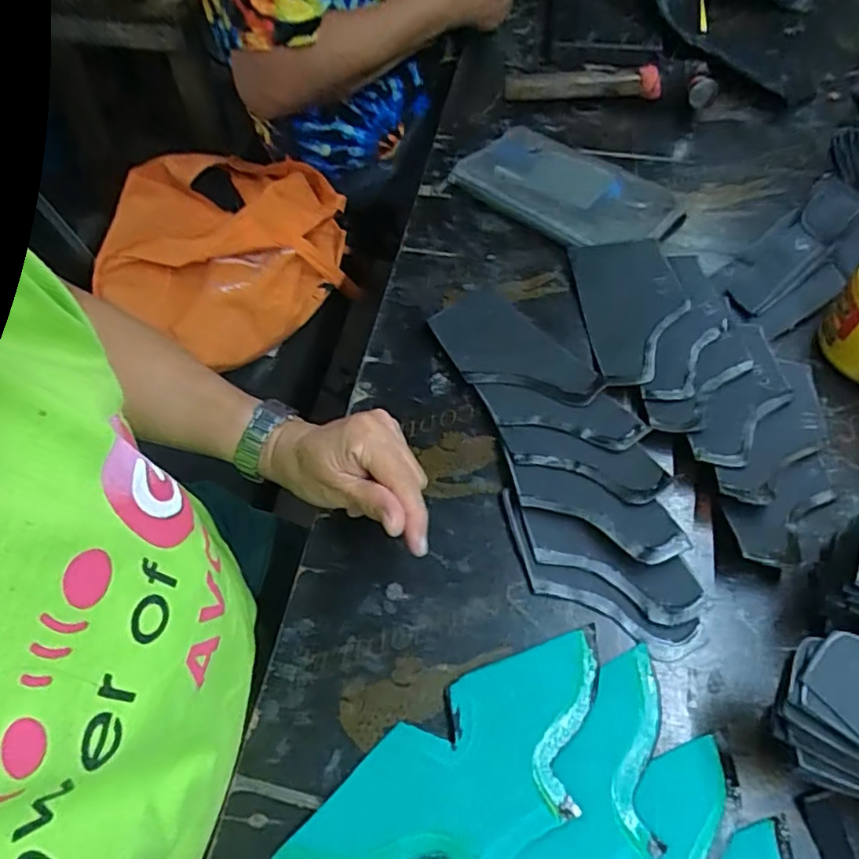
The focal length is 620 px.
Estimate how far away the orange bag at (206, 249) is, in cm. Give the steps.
Edge pixels: (91, 287), (354, 287)
Actual size ≈ 37.0 cm
Size in pixels = 354 - 91 = 263 px
Depth = focal length × actual size / size in pixels = 620 × 37.0 / 263 = 87.2 cm
